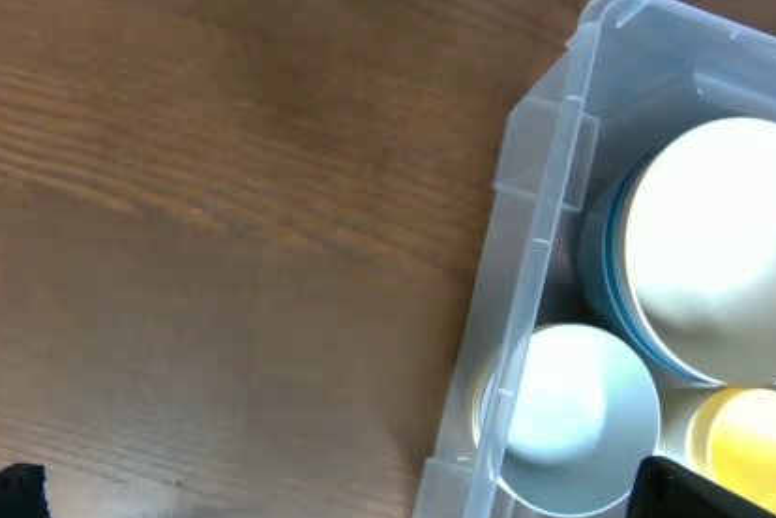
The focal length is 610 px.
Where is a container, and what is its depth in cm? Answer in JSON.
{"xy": [662, 70], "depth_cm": 39.0}
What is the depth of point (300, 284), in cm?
43.6
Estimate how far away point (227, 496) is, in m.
0.419
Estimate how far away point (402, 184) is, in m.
0.454
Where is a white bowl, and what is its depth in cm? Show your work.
Location: (741, 229)
Endpoints: (743, 119), (743, 383)
Span in the image = 383 - 119 = 264 px
Actual span ~ 16.6 cm
Distance = focal length * actual span / span in the image = 610 * 16.6 / 264 = 38.4 cm
